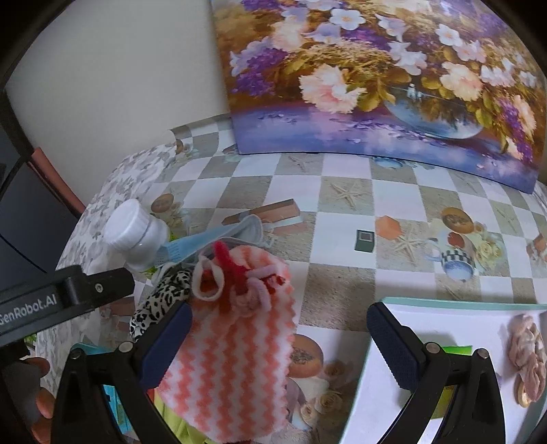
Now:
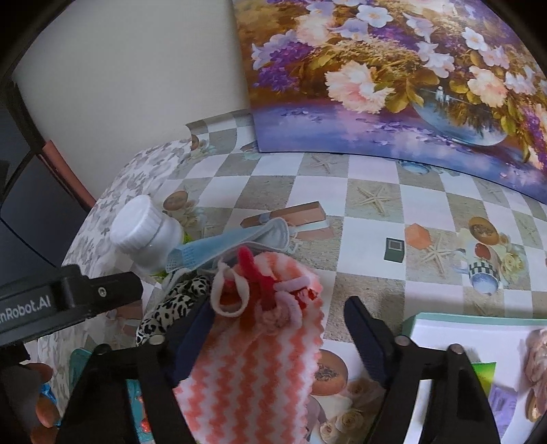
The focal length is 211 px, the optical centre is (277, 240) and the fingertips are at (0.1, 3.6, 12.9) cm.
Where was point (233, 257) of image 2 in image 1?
[212, 251]
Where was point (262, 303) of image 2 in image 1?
[236, 288]
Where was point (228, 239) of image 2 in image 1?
[209, 236]
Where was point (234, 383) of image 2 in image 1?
[217, 365]
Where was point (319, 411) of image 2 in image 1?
[299, 393]
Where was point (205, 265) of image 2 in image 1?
[188, 259]
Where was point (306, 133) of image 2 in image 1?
[282, 135]
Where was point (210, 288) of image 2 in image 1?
[191, 278]
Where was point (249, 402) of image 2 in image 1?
[232, 384]
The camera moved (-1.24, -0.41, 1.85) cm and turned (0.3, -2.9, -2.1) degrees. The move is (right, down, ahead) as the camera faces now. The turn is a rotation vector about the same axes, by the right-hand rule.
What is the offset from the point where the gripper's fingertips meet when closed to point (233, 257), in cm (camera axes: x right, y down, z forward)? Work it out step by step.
In image 1: (212, 251)
Lens distortion: too large to triangulate
Depth by eye ~ 13.8 cm
Right of the camera = (x - centre x) * depth / focal length = (233 - 277) * 13.8 / 211 = -2.9 cm
Down from the camera = (y - centre y) * depth / focal length = (257 - 240) * 13.8 / 211 = 1.1 cm
Offset = (right, down, depth) - fingertips = (-2.9, 1.1, 13.8) - (0.1, 3.6, 12.9) = (-3.0, -2.5, 0.9) cm
Between the fingers? no
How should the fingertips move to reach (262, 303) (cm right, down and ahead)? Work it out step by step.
In image 1: (236, 288)
Lens distortion: small
Corrected for the turn = (236, 288) rotated by (-0.3, 2.9, 2.1) degrees = (245, 287)
Shift in x = 245 - 262 = -17 px
Pixels from centre = 245 - 277 = -32 px
Depth = (focal length * move right - pixels from centre * move ahead) / shift = (211 * (-1.24) - (-32) * 1.85) / (-17) = (-261.64 - (-59.2)) / (-17) = -202.44 / (-17) = 11.9 cm
Right of the camera ~ -0.8 cm
Down from the camera ~ 3.7 cm
Offset = (right, down, depth) - fingertips = (-0.8, 3.7, 11.9) - (0.1, 3.6, 12.9) = (-0.9, 0.1, -1.0) cm
Between the fingers? yes
